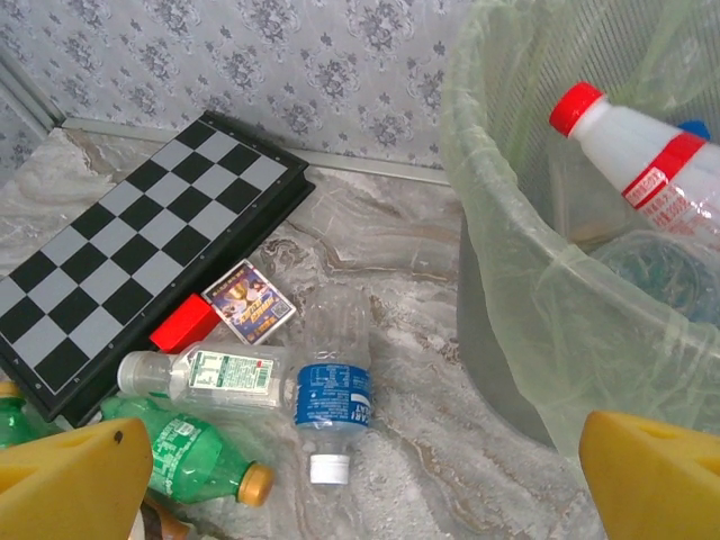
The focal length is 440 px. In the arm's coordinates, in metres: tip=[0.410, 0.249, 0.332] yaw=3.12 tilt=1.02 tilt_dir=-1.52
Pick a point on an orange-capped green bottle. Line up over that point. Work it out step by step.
Orange-capped green bottle: pixel (191, 456)
Where the gripper would land: (410, 522)
Offset right in the image ≈ -0.164 m
Offset up in the image ≈ 0.044 m
Image right, in the arm's axes = (cos(yaw), sin(yaw)) = (cos(3.12), sin(3.12)) = (-1.000, 0.022)
Image up, in the arm's axes = (-sin(yaw), cos(yaw)) = (-0.022, -1.000)
Move = offset right × image right + offset up × image up = -0.164 × (-1.000, 0.022) + 0.044 × (-0.022, -1.000) = (0.163, -0.048) m
New position = tip + move = (0.410, 0.249) + (0.163, -0.048) = (0.573, 0.201) m
Length of the move = √(0.163² + (-0.048)²) = 0.170 m
Lined up before moving (within 0.02 m)? 0.170 ≥ 0.02, so no
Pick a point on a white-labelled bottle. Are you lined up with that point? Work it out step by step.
White-labelled bottle: pixel (208, 377)
Where the gripper would land: (410, 522)
Offset right in the image ≈ -0.159 m
Offset up in the image ≈ 0.106 m
Image right, in the arm's axes = (cos(yaw), sin(yaw)) = (cos(3.12), sin(3.12)) = (-1.000, 0.022)
Image up, in the arm's axes = (-sin(yaw), cos(yaw)) = (-0.022, -1.000)
Move = offset right × image right + offset up × image up = -0.159 × (-1.000, 0.022) + 0.106 × (-0.022, -1.000) = (0.157, -0.109) m
New position = tip + move = (0.410, 0.249) + (0.157, -0.109) = (0.567, 0.140) m
Length of the move = √(0.157² + (-0.109)²) = 0.191 m
Lined up (within 0.02 m)? 0.191 ≥ 0.02, so no
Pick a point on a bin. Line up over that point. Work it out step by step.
Bin: pixel (529, 293)
Where the gripper would land: (410, 522)
Offset right in the image ≈ 0.053 m
Offset up in the image ≈ 0.055 m
Image right, in the arm's axes = (cos(yaw), sin(yaw)) = (cos(3.12), sin(3.12)) = (-1.000, 0.022)
Image up, in the arm's axes = (-sin(yaw), cos(yaw)) = (-0.022, -1.000)
Move = offset right × image right + offset up × image up = 0.053 × (-1.000, 0.022) + 0.055 × (-0.022, -1.000) = (-0.054, -0.054) m
New position = tip + move = (0.410, 0.249) + (-0.054, -0.054) = (0.356, 0.195) m
Length of the move = √((-0.054)² + (-0.054)²) = 0.076 m
Lined up before moving (within 0.02 m)? 0.076 ≥ 0.02, so no
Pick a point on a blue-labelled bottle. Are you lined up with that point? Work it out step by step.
Blue-labelled bottle: pixel (334, 388)
Where the gripper would land: (410, 522)
Offset right in the image ≈ -0.052 m
Offset up in the image ≈ 0.091 m
Image right, in the arm's axes = (cos(yaw), sin(yaw)) = (cos(3.12), sin(3.12)) = (-1.000, 0.022)
Image up, in the arm's axes = (-sin(yaw), cos(yaw)) = (-0.022, -1.000)
Move = offset right × image right + offset up × image up = -0.052 × (-1.000, 0.022) + 0.091 × (-0.022, -1.000) = (0.050, -0.092) m
New position = tip + move = (0.410, 0.249) + (0.050, -0.092) = (0.460, 0.157) m
Length of the move = √(0.050² + (-0.092)²) = 0.105 m
Lined up (within 0.02 m)? 0.105 ≥ 0.02, so no
